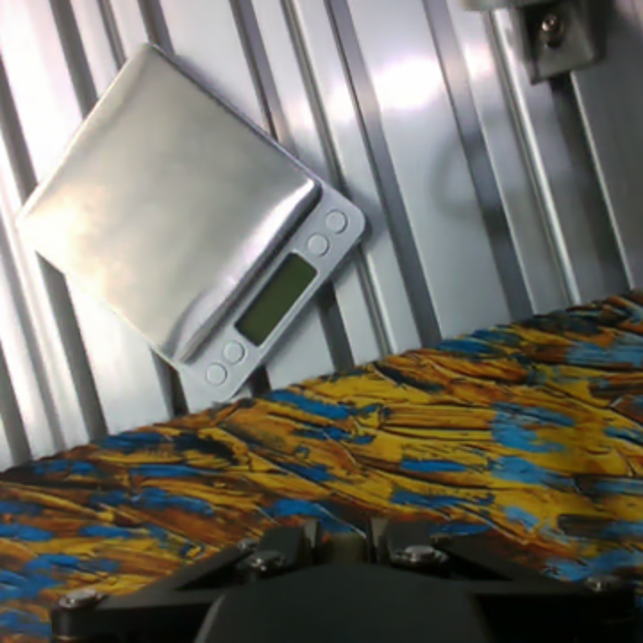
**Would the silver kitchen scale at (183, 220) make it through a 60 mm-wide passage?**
No.

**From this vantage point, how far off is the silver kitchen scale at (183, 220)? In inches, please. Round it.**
It's roughly 13 in from the lens.

